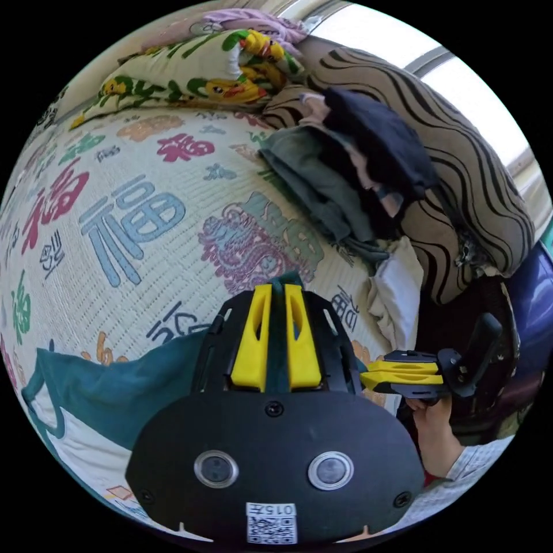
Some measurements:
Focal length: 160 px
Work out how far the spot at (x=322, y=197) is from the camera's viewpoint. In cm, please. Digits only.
35.2

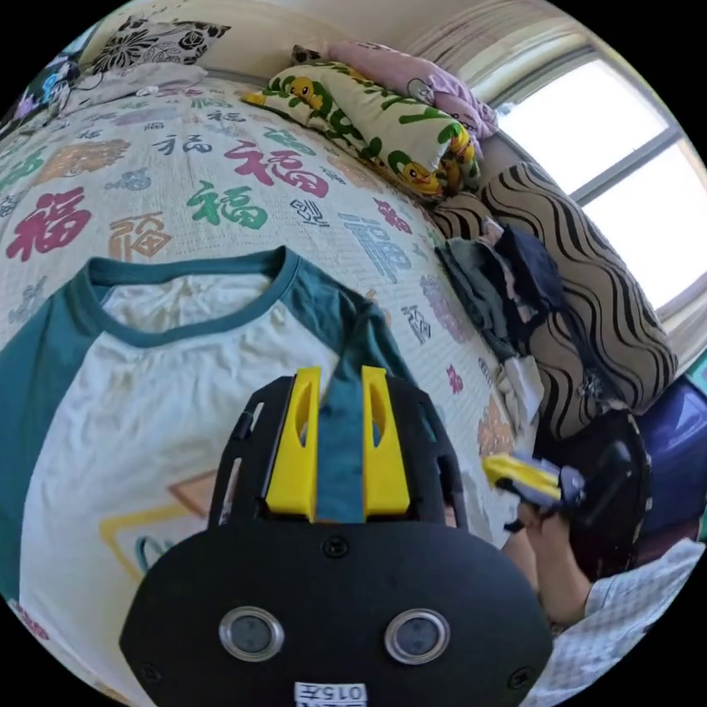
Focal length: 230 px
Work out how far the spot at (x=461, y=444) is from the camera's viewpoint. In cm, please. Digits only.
41.2

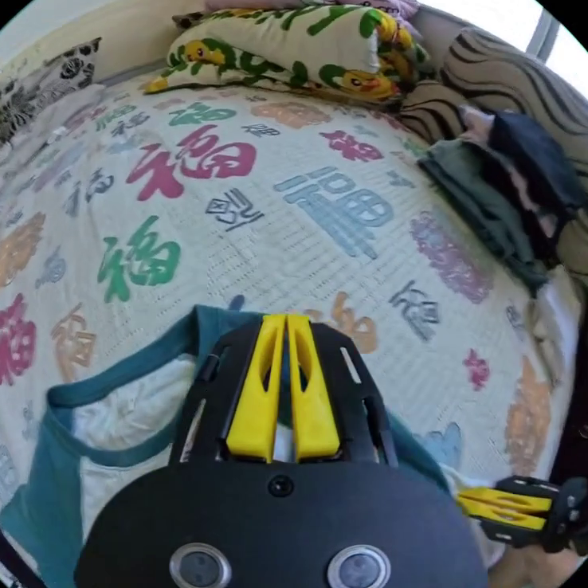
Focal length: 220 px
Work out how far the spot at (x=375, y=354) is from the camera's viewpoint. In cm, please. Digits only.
27.7

